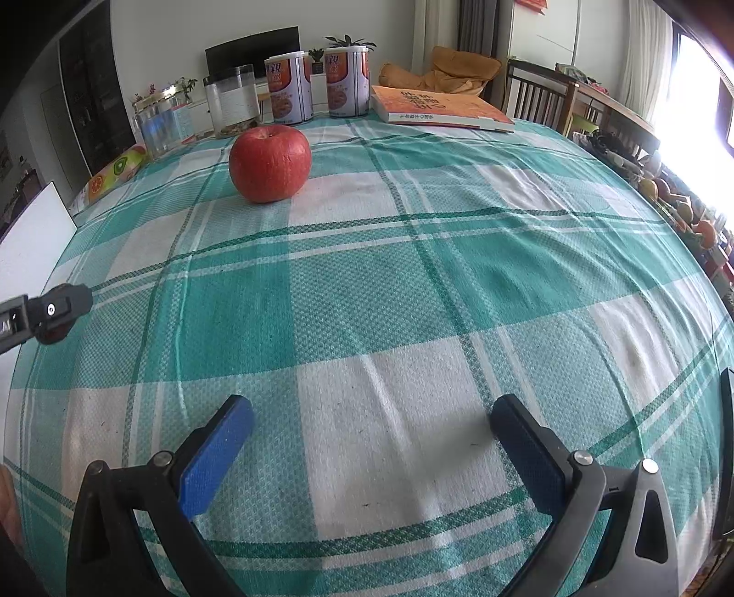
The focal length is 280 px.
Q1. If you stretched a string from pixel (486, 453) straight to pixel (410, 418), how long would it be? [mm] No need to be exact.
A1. 35 millimeters

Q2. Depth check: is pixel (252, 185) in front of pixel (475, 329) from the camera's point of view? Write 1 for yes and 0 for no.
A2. 0

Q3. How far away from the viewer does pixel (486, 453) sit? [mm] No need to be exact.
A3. 93 millimeters

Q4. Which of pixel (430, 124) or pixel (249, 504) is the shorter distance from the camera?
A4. pixel (249, 504)

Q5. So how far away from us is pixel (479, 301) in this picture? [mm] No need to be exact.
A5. 141 millimeters

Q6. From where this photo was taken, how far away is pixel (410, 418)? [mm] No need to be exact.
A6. 104 millimeters

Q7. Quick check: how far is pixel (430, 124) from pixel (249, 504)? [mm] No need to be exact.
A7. 430 millimeters

